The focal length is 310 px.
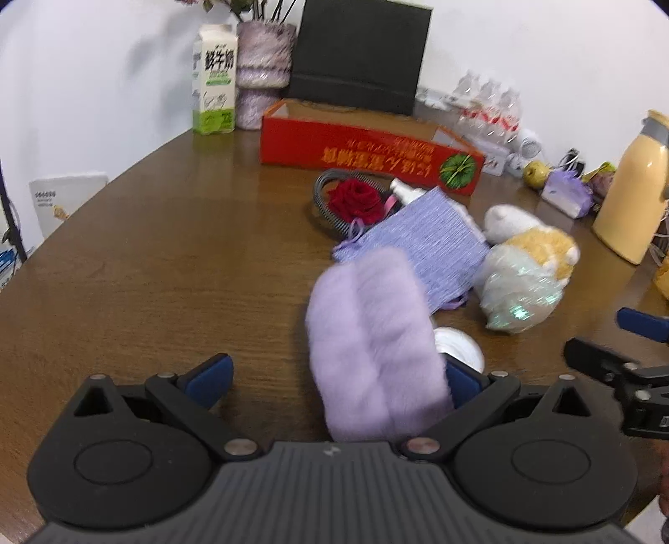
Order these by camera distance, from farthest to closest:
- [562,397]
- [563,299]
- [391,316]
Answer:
[563,299] → [391,316] → [562,397]

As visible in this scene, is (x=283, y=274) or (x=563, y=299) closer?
(x=283, y=274)

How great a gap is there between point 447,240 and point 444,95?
0.454 meters

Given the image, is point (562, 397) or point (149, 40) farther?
point (149, 40)

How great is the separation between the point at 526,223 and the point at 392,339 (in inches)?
9.44

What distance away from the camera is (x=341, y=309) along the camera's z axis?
141 millimetres

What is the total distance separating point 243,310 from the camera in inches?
7.70

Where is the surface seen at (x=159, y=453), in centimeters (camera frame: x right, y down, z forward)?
(-3.6, 3.7, 5.1)

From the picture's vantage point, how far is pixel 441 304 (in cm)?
21.5

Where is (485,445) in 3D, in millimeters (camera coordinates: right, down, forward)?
(34, 37, 56)

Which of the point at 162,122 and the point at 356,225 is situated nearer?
the point at 356,225

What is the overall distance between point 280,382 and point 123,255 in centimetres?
17.8

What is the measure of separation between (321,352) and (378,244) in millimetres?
141

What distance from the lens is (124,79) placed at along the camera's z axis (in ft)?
1.818

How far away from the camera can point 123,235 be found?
0.789 feet

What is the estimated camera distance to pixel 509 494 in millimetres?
40

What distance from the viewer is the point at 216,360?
0.124m

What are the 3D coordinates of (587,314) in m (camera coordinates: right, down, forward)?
(0.270, 0.037, 0.247)

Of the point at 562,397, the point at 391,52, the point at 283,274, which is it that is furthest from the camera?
the point at 391,52

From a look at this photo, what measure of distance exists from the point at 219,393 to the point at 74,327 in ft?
0.424

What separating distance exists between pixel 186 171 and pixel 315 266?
0.264 m

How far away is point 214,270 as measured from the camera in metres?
0.222

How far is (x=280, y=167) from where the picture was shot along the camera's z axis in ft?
1.348
